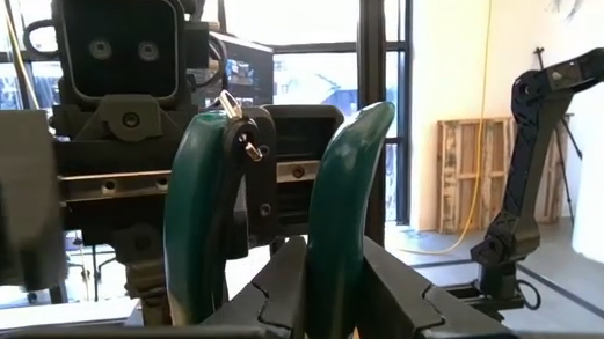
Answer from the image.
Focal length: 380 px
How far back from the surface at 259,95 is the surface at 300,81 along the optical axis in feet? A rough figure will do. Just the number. 6
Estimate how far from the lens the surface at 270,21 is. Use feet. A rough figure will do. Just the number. 11
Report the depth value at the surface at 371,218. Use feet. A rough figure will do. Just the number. 2
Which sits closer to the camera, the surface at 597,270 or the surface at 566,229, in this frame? surface at 597,270
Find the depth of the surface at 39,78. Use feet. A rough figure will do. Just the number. 10
